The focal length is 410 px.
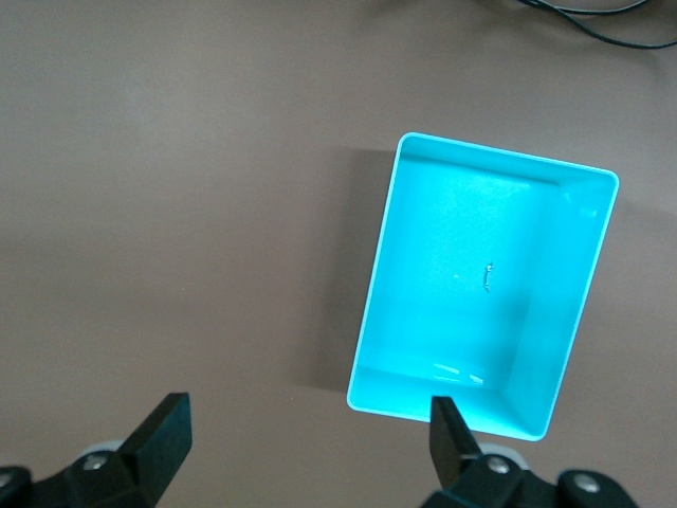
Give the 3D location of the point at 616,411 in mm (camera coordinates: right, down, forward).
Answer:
(396, 224, 583)

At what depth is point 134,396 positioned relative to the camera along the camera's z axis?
0.590 meters

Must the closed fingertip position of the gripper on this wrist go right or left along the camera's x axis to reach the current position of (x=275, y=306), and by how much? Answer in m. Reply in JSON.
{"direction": "left", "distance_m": 0.080}

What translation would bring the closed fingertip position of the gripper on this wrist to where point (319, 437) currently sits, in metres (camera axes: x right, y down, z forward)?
(-0.020, 0.206, 0.432)

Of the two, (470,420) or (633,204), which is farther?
(633,204)

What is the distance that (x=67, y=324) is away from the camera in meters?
0.575

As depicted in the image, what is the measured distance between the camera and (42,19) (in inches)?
20.29

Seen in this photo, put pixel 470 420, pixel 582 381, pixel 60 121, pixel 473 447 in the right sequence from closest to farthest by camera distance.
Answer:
pixel 473 447, pixel 470 420, pixel 60 121, pixel 582 381

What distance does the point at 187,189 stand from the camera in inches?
21.46

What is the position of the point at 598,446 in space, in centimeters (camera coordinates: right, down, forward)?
(37.5, 27.8, 59.1)

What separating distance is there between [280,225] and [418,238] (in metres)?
0.185

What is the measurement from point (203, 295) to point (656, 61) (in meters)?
0.663

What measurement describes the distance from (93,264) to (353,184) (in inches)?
14.74

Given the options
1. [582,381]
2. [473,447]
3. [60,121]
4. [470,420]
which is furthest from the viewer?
[582,381]

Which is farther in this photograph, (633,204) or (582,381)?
(582,381)

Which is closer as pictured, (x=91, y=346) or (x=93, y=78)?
(x=93, y=78)

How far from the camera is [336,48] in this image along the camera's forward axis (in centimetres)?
51.6

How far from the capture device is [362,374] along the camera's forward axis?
56.2 cm

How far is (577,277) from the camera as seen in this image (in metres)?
0.480

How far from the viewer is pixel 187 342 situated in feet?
1.892

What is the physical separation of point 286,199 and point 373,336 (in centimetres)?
22.3

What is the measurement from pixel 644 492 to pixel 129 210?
843 mm

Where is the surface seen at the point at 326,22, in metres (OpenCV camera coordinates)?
(-0.018, -0.293, 0.512)

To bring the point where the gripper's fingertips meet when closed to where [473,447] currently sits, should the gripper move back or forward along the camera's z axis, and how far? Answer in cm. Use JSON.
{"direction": "back", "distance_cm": 4.9}

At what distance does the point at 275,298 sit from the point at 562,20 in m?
0.513

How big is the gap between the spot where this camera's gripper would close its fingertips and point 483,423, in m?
0.407

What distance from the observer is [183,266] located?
1.839ft
